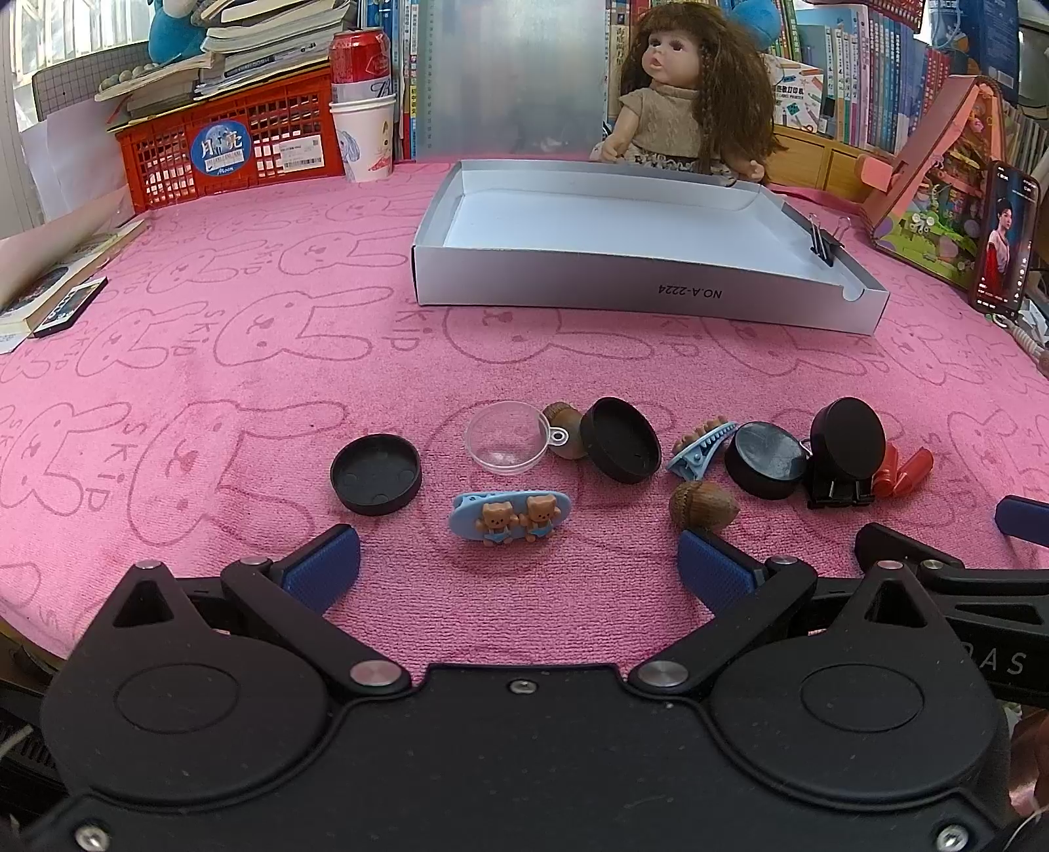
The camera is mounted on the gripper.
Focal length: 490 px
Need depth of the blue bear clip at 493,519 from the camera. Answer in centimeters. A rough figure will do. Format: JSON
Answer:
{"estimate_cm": 15}
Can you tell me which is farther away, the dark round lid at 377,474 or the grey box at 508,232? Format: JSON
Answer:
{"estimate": "grey box"}
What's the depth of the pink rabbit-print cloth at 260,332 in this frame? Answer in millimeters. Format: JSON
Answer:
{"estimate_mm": 252}
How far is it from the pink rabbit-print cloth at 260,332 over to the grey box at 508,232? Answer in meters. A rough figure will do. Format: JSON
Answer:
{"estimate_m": 0.19}
